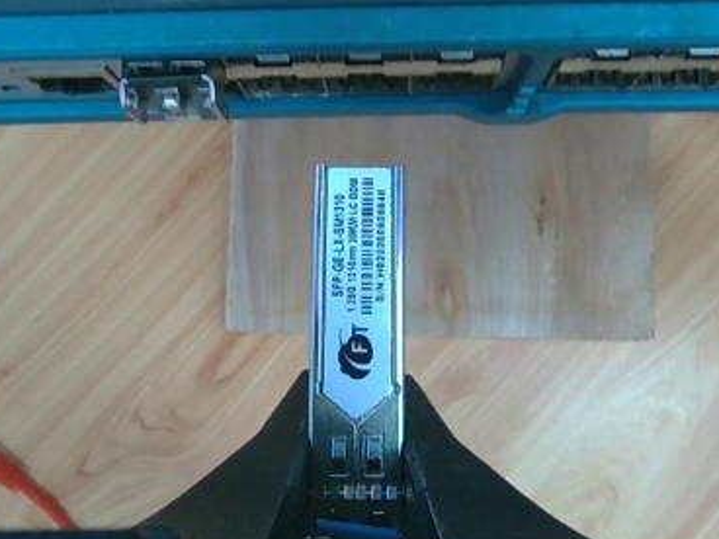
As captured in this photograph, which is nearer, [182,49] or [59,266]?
[182,49]

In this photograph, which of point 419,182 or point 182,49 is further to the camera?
point 419,182

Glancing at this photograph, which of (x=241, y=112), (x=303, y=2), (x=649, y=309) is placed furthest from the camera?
(x=649, y=309)

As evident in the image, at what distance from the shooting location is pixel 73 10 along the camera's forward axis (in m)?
0.103

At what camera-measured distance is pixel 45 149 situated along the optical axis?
0.417 metres

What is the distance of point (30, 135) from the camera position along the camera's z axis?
418 millimetres

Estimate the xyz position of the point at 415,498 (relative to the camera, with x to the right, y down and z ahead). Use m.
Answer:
(0.007, 0.028, 0.091)

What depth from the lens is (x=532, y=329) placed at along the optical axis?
39.1cm

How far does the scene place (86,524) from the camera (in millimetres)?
394

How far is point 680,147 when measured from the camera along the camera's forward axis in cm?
41.2

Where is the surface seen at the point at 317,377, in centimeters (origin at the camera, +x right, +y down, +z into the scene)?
(-0.6, 1.5, 10.8)

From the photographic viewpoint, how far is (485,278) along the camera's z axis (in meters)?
0.394

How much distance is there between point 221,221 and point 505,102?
29.5cm

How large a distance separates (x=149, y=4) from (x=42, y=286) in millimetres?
341

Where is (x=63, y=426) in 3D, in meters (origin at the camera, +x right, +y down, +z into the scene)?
(-0.156, 0.083, 0.400)

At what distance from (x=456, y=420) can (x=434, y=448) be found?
30.3cm

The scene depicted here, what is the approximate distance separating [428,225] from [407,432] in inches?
11.54

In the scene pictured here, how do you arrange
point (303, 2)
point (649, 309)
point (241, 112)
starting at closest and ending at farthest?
point (303, 2)
point (241, 112)
point (649, 309)

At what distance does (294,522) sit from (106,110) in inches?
3.69

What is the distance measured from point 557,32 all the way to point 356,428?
61 millimetres

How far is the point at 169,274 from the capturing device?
408 millimetres

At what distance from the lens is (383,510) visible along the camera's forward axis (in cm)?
10.6
